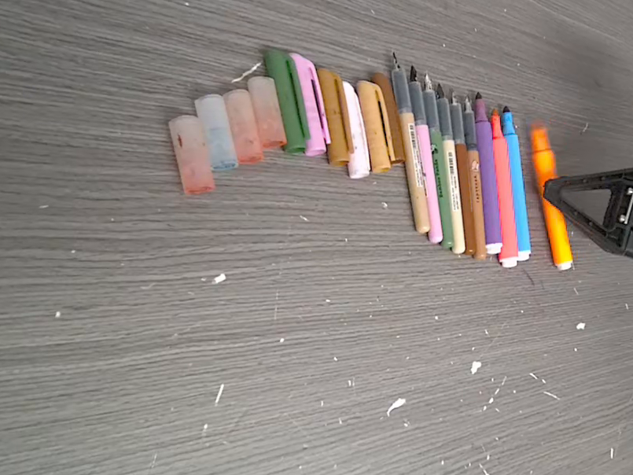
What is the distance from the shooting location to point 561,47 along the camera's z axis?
49.8 centimetres

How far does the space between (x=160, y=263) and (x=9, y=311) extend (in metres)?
0.064

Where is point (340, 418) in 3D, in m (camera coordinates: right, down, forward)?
(0.017, 0.104, 0.324)

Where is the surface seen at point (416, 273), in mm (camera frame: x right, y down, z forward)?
(73, 24, 369)

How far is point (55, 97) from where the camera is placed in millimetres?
294

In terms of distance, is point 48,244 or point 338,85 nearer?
point 48,244

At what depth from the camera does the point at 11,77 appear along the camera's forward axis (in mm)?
289

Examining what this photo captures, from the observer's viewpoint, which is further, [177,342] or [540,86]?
[540,86]

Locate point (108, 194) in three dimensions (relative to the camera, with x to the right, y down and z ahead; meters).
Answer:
(-0.097, -0.019, 0.295)

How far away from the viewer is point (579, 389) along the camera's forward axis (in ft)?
1.390

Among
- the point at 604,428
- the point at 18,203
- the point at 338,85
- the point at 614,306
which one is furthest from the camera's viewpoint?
the point at 614,306

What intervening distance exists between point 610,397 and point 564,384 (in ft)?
0.226

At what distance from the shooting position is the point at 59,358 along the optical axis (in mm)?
273

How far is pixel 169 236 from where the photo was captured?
0.303 m

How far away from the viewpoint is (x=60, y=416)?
0.268 m

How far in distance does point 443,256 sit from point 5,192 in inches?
9.97

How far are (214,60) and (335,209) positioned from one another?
0.105 meters

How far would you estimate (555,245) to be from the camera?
430 millimetres

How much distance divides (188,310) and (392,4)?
25.7 centimetres

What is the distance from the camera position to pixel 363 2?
0.392 m

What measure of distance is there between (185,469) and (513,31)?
16.52 inches

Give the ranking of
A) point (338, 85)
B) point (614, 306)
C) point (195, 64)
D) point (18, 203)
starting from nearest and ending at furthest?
1. point (18, 203)
2. point (195, 64)
3. point (338, 85)
4. point (614, 306)

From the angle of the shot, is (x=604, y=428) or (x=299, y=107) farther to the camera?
(x=604, y=428)
